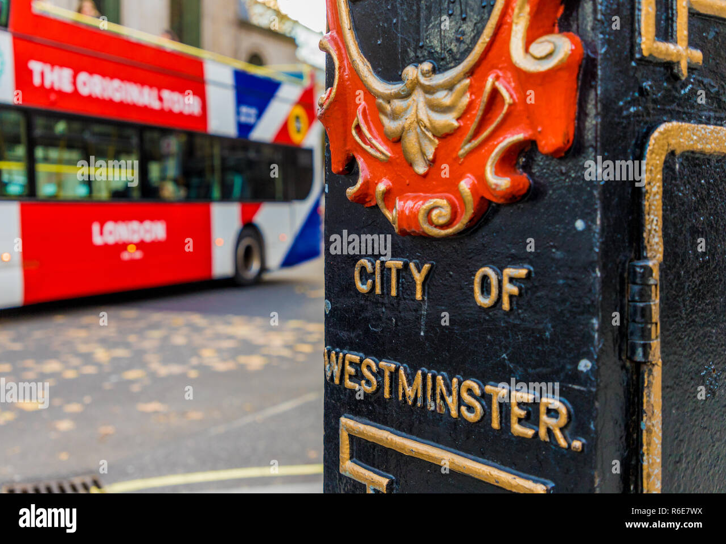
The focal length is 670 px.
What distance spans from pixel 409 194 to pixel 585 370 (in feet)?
1.54

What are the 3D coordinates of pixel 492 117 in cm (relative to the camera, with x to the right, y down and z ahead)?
(23, -27, 116)

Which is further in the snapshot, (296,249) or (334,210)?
(296,249)

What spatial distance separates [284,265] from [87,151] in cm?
460

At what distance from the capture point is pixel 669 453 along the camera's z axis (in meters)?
1.23

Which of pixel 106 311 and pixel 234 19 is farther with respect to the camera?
pixel 234 19

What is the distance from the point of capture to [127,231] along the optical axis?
8.99 m

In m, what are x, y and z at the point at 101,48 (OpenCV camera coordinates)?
(-3.32, -2.85, 8.50)

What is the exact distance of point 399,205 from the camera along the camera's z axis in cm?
131

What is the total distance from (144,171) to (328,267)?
8328mm

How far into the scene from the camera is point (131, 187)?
910 cm

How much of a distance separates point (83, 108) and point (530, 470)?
8.46 meters

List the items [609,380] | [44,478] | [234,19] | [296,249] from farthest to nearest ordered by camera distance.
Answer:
1. [234,19]
2. [296,249]
3. [44,478]
4. [609,380]

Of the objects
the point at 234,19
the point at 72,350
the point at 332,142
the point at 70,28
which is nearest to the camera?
the point at 332,142

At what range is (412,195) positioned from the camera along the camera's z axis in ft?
4.27

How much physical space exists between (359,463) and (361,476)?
1.3 inches

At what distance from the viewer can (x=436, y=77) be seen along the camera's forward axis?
1.24 metres

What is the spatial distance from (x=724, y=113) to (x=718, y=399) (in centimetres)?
56

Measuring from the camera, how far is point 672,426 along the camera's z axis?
1.23m

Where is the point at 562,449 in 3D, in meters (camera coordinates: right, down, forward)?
(0.34, 0.30, 1.14)

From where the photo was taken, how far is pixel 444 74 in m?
1.23

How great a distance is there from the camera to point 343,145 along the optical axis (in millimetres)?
1446

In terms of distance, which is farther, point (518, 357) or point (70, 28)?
point (70, 28)
